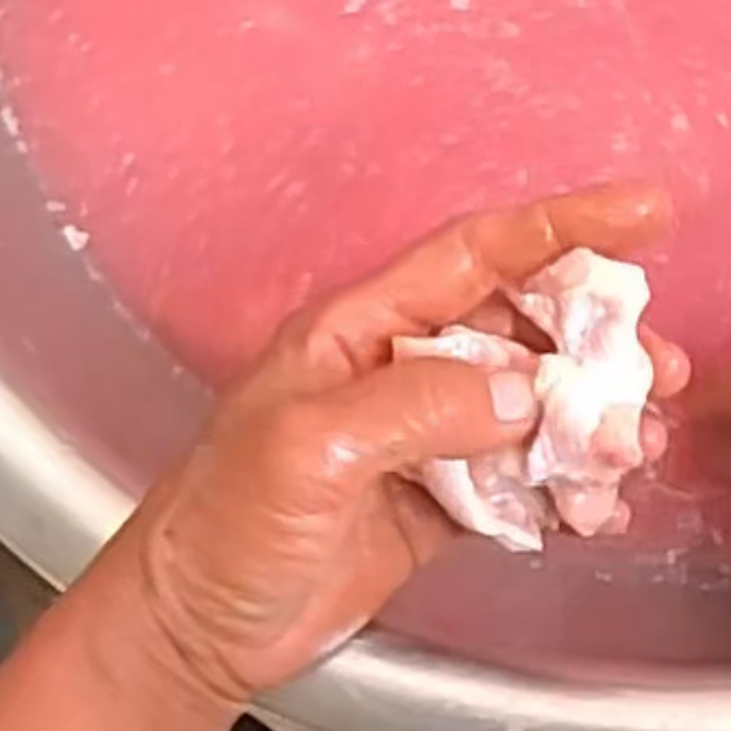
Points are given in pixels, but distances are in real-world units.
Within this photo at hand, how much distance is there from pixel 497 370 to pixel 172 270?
0.508 ft

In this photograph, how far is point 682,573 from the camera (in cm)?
40.3

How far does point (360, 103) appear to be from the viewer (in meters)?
0.41

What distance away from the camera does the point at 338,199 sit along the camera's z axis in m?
0.41

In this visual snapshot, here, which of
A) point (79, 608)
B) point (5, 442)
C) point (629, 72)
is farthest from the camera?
point (629, 72)

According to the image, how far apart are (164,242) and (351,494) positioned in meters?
0.17

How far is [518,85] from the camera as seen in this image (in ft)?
1.30

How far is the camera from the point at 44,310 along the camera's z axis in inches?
15.30

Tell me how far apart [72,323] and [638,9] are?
0.19 m

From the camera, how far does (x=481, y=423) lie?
28.4 cm

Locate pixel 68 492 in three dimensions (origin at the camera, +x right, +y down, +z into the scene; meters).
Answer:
(-0.076, 0.033, 0.351)

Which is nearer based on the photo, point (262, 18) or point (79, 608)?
point (79, 608)

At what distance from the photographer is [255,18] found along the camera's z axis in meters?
0.41

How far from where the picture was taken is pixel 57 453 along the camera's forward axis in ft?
1.16

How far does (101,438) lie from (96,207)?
0.09 meters

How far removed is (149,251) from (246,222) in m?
0.03

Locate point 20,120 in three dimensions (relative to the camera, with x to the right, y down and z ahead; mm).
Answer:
(-105, -76, 424)

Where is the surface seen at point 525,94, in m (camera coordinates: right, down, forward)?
(0.049, -0.082, 0.396)

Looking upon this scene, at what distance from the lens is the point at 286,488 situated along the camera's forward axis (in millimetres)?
278

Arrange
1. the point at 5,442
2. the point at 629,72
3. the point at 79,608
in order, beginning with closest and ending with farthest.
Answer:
the point at 79,608 < the point at 5,442 < the point at 629,72

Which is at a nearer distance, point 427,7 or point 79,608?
point 79,608

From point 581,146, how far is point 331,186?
0.256 ft
